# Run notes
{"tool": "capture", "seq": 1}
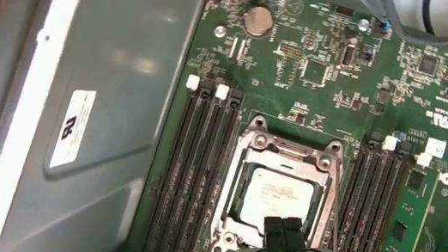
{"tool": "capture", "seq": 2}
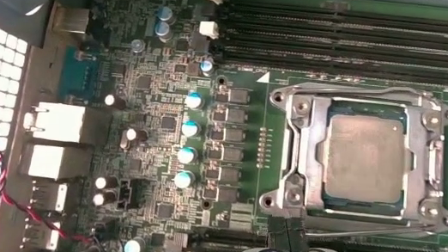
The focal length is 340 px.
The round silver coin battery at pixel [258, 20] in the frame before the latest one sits 0.235 metres from the camera.
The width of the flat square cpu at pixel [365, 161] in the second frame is 0.041 metres.
